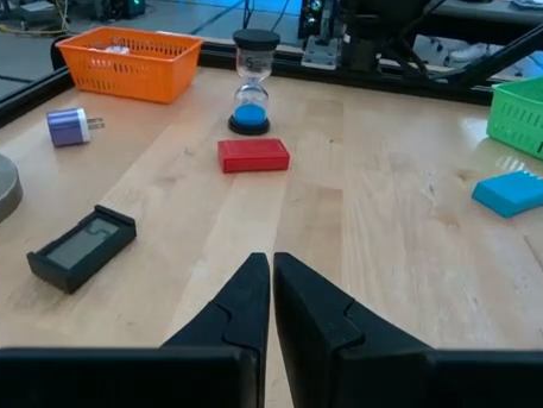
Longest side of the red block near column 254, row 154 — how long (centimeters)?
6.4 cm.
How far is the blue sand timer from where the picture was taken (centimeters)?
35.9 cm.
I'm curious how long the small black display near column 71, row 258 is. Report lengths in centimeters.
6.5 cm.
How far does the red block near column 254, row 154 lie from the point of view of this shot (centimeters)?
35.0 cm.
